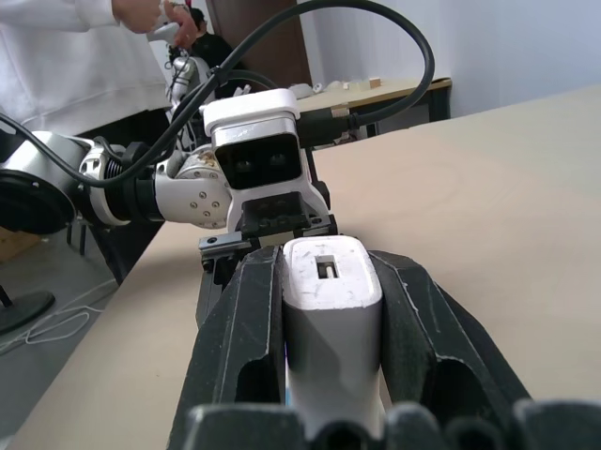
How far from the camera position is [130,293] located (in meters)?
0.297

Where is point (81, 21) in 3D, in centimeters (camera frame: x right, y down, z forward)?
(-43.2, -41.1, 73.7)

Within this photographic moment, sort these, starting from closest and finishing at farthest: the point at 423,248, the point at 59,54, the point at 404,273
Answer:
the point at 404,273 → the point at 423,248 → the point at 59,54

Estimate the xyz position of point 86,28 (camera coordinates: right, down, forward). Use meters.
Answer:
(-0.430, -0.405, 0.753)

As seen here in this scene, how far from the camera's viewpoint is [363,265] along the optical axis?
8.6 cm

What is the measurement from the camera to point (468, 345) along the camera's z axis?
61 mm

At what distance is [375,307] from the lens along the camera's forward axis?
7.6cm

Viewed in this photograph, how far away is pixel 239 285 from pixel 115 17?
36.59 inches

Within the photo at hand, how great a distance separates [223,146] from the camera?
181 millimetres

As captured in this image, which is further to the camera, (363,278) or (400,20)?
(400,20)

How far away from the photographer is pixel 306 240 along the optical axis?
0.318ft

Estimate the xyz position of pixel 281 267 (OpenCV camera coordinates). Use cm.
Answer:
(-0.3, 1.0, 8.4)

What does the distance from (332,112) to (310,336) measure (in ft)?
0.483

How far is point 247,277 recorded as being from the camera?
7.5 centimetres

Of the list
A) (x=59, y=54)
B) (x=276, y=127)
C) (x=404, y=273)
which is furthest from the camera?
(x=59, y=54)

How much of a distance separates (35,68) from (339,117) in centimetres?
83.7

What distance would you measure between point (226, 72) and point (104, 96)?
0.792 m

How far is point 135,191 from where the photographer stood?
0.936 feet

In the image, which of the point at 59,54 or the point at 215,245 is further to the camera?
the point at 59,54

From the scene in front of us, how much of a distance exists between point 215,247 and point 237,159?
49 mm

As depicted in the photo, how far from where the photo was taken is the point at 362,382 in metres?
0.083

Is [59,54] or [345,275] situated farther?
[59,54]

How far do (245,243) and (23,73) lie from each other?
0.823 metres
